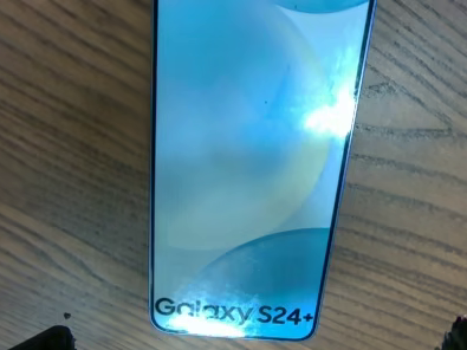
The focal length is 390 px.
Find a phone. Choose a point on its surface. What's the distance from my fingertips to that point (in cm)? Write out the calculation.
Where the fingertips would meet: pixel (260, 349), depth ~ 9.5 cm
Phone: pixel (259, 59), depth ~ 13.4 cm
Forward = object depth - fingertip depth = 13.4 - 9.5 = 3.9 cm
Right of the fingertips ~ -0.1 cm
Down from the fingertips ~ -8.8 cm
Straight-line distance = sqrt(forward**2 + right**2 + down**2) = sqrt(3.9**2 + (-0.1)**2 + (-8.8)**2) = 9.6 cm
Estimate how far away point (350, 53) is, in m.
0.13
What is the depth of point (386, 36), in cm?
14.2
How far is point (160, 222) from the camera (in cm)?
15.5
